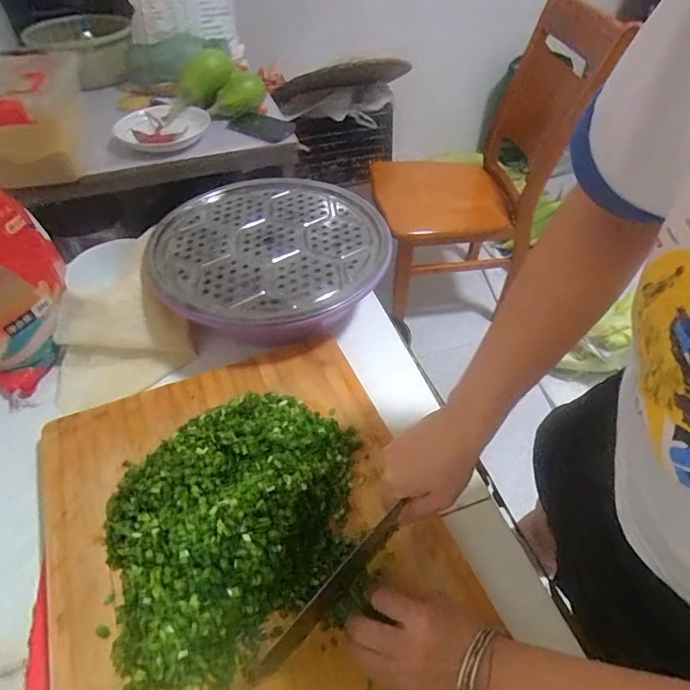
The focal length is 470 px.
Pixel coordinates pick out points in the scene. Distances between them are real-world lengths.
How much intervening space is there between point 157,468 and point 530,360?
1.247 feet

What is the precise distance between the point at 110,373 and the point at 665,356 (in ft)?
2.107

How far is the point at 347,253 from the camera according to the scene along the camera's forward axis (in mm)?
667

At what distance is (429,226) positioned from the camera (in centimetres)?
139.5

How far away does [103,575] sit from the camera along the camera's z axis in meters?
0.444

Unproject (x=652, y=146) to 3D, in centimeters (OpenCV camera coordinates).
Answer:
(17.6, -11.4, 27.0)

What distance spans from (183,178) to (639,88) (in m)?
0.957

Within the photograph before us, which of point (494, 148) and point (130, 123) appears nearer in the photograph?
point (130, 123)

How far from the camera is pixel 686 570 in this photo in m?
0.364

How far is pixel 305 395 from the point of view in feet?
1.945

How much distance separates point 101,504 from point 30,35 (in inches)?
62.31

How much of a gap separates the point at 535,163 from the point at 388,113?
85.4 centimetres

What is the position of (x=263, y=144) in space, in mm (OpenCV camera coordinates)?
(-182, -448, 1050)

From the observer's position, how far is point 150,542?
43.5 centimetres

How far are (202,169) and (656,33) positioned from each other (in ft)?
3.090

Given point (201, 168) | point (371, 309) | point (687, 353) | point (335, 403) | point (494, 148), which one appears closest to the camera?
point (687, 353)

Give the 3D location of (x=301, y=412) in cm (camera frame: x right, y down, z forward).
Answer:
(-5.1, 8.0, 55.3)

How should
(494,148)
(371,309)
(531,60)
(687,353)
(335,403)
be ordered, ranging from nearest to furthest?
(687,353), (335,403), (371,309), (531,60), (494,148)

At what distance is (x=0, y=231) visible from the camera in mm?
557

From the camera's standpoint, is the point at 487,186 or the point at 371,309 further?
the point at 487,186

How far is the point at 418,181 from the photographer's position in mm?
1535

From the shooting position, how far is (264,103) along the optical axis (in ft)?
3.689

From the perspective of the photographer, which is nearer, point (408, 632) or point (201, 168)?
point (408, 632)
